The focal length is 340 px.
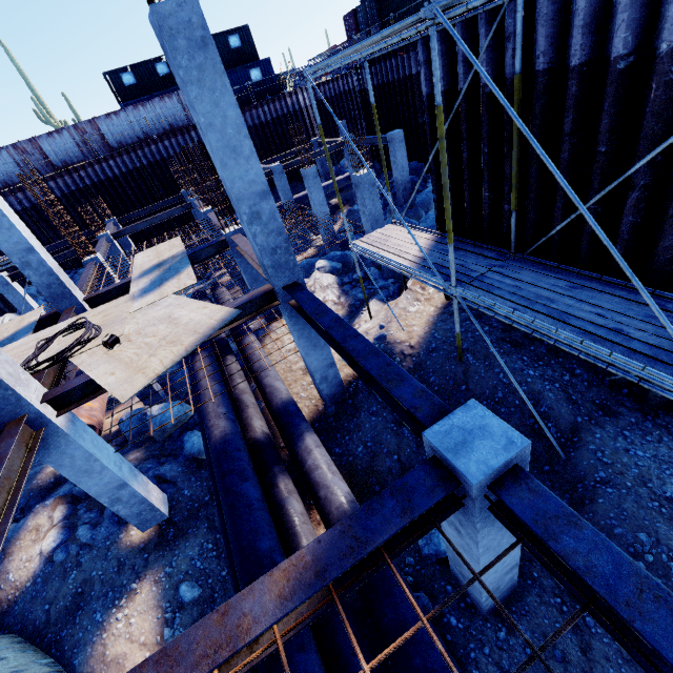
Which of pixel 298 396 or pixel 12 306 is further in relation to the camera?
pixel 12 306

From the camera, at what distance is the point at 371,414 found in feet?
26.2

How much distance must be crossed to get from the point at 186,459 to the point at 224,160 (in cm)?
829

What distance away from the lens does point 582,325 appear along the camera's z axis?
472 cm

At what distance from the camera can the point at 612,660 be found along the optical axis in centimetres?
396

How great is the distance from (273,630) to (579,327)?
5004 mm

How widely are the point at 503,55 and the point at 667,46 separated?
7.46ft

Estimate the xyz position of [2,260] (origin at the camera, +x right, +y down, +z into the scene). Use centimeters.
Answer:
(-1081, -247, 1089)

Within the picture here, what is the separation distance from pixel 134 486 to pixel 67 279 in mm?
6244

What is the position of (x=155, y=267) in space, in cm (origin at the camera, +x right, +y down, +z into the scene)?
(-539, -205, 1000)

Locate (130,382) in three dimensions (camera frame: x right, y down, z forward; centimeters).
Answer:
(-325, 72, 532)

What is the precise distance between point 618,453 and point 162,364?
750 cm

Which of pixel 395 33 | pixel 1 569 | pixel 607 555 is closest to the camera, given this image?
pixel 607 555

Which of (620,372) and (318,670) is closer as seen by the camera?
(318,670)

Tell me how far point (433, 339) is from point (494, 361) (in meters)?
1.58

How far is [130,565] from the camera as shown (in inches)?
296

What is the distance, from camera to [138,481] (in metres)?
7.32

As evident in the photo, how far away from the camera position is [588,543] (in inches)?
86.6

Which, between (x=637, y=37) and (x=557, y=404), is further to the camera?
(x=557, y=404)

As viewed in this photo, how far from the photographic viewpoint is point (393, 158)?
17.5m

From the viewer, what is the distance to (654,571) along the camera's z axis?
4316 mm

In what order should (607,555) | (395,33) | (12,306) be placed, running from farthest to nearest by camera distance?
(12,306) > (395,33) > (607,555)

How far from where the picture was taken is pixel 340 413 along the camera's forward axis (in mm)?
8492
